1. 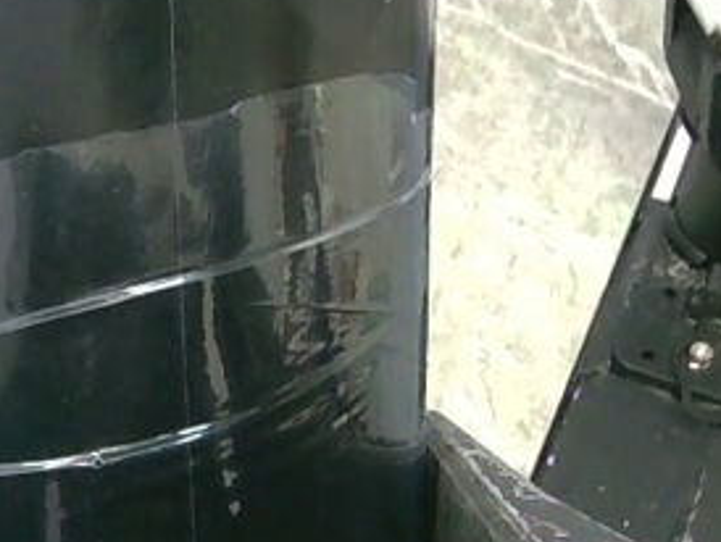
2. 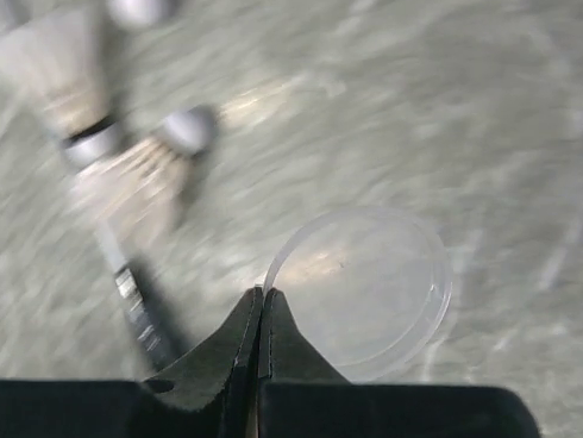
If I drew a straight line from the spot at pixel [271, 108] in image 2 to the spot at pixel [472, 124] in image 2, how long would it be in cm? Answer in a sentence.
Going straight from the spot at pixel [271, 108] in image 2 to the spot at pixel [472, 124] in image 2 covers 10.8 cm.

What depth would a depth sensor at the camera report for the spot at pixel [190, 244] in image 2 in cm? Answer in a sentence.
The spot at pixel [190, 244] in image 2 is at a depth of 30.5 cm.

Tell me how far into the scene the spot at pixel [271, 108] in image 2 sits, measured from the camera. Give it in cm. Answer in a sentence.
Relative to the camera, the spot at pixel [271, 108] in image 2 sits at a depth of 26.8 cm.

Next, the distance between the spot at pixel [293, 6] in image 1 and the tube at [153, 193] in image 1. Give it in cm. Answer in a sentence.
The vector from the spot at pixel [293, 6] in image 1 to the tube at [153, 193] in image 1 has a length of 2.0 cm.

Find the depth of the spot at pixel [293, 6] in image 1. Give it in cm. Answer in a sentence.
From the look of it, the spot at pixel [293, 6] in image 1 is 8.9 cm from the camera.

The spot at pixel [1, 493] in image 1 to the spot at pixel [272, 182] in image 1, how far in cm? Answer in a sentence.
The estimated distance from the spot at pixel [272, 182] in image 1 to the spot at pixel [1, 493] in image 1 is 3.9 cm.

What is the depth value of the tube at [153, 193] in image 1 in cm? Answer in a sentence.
Relative to the camera, the tube at [153, 193] in image 1 sits at a depth of 8.8 cm.

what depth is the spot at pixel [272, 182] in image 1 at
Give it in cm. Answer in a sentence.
The spot at pixel [272, 182] in image 1 lies at roughly 9.3 cm from the camera.

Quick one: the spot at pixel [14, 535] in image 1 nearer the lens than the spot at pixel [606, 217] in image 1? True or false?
true

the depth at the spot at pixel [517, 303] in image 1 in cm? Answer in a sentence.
From where the picture was taken, the spot at pixel [517, 303] in image 1 is about 51.7 cm away.

